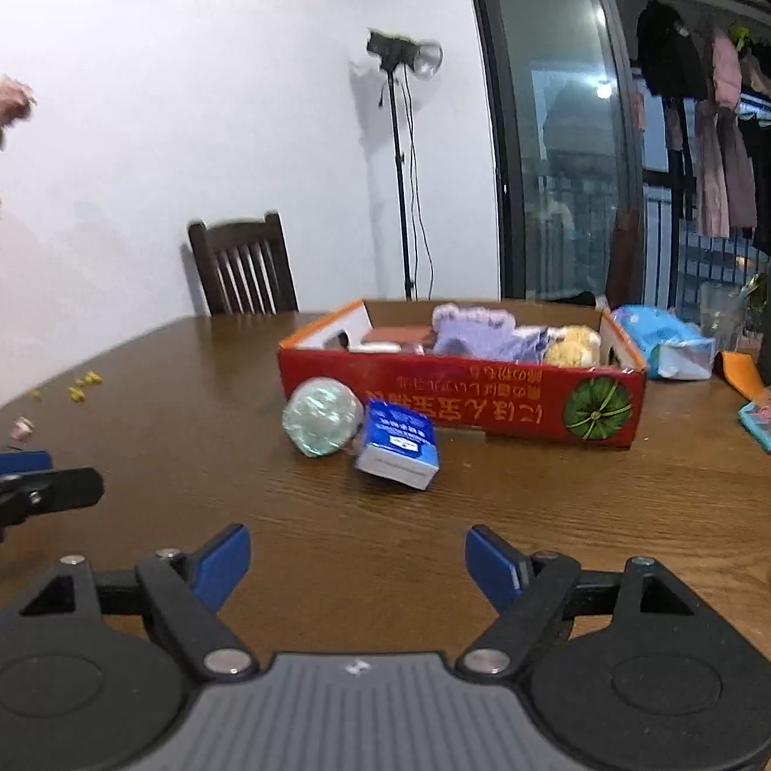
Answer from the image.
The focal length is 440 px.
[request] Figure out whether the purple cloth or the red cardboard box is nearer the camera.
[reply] Of the purple cloth and the red cardboard box, the one nearer the lens is the red cardboard box.
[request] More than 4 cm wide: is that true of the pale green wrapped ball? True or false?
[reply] true
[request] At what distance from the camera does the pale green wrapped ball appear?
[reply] In camera coordinates, the pale green wrapped ball has a depth of 33.9 cm.
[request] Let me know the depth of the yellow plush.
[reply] From the viewpoint of this photo, the yellow plush is 39.2 cm away.
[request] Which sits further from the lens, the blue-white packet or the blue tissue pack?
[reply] Ranking the blue tissue pack and the blue-white packet by depth, the farther comes out as the blue tissue pack.
